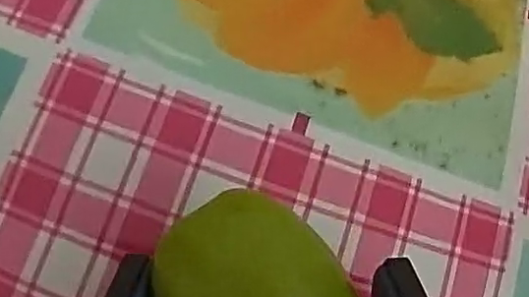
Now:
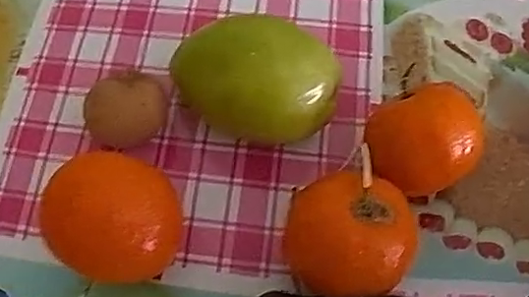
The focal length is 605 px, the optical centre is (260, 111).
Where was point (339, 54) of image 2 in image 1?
out of view
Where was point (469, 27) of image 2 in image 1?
out of view
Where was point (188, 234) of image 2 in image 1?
out of view
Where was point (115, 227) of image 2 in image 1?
out of view
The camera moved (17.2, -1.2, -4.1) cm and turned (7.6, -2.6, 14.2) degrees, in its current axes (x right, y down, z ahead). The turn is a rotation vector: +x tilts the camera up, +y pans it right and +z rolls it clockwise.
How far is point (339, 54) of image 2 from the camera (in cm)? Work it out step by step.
In image 1: out of view, so can't triangulate
Depth by eye ~ 21.3 cm
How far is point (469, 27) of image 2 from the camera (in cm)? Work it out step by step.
In image 1: out of view, so can't triangulate
Depth by eye ~ 21.9 cm
